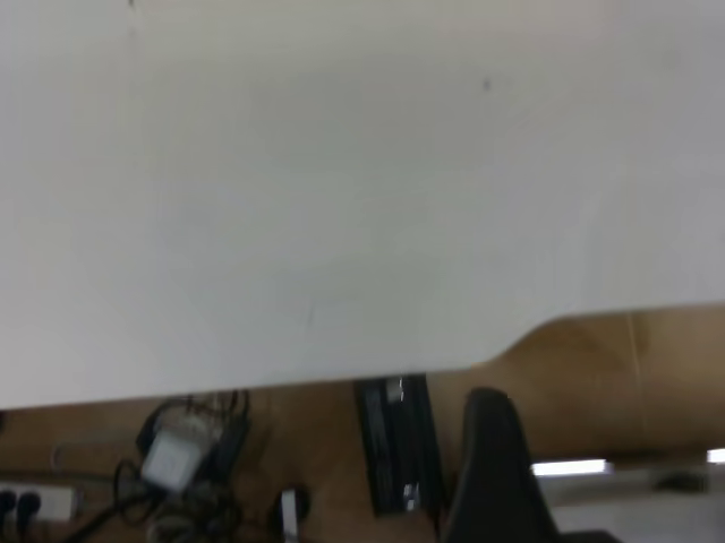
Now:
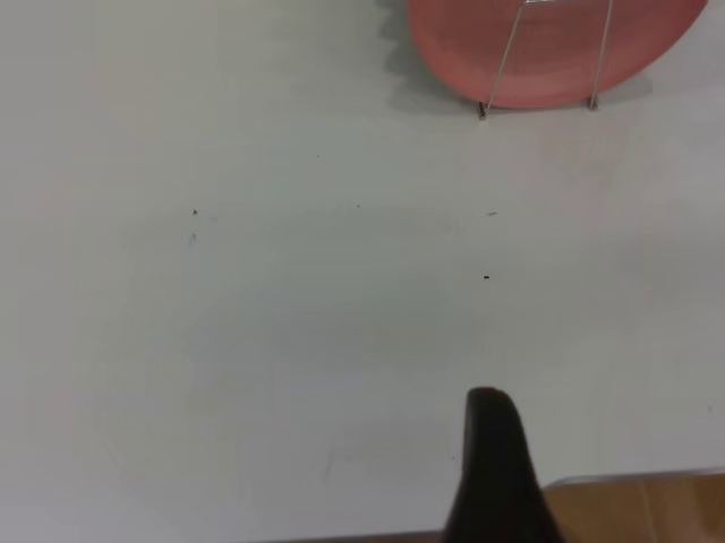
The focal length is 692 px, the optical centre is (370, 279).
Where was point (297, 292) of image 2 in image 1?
[267, 113]
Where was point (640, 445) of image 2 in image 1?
[641, 279]
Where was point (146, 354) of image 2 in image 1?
[101, 190]
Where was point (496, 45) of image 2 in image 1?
out of view
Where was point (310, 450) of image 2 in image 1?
[293, 293]
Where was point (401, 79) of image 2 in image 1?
out of view
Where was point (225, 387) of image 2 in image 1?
[195, 226]
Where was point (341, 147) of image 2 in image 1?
out of view
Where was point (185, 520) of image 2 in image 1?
[166, 367]
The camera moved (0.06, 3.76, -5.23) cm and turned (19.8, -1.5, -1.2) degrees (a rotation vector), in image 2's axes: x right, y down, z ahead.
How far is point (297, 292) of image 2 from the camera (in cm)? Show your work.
In image 1: (267, 113)
Lens distortion: small
Corrected for the turn = (267, 113) rotated by (-19.8, 1.5, 1.2) degrees = (289, 354)
Shift in y = 354 - 292 = 62 px
Pixels from centre = 354 - 279 = 75 px
Depth = (focal length * move down - pixels from centre * move ahead) / shift = (692 * 3.76 - 75 * (-5.23)) / 62 = (2601.92 - (-392.25)) / 62 = 2994.17 / 62 = 48.3 cm
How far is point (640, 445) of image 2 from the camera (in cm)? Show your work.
In image 1: (641, 279)
Lens distortion: small
Corrected for the turn = (641, 279) rotated by (-19.8, 1.5, 1.2) degrees = (678, 536)
Shift in y = 536 - 445 = 91 px
Pixels from centre = 536 - 279 = 257 px
Depth = (focal length * move down - pixels from centre * move ahead) / shift = (692 * 3.76 - 257 * (-5.23)) / 91 = (2601.92 - (-1344.11)) / 91 = 3946.03 / 91 = 43.4 cm
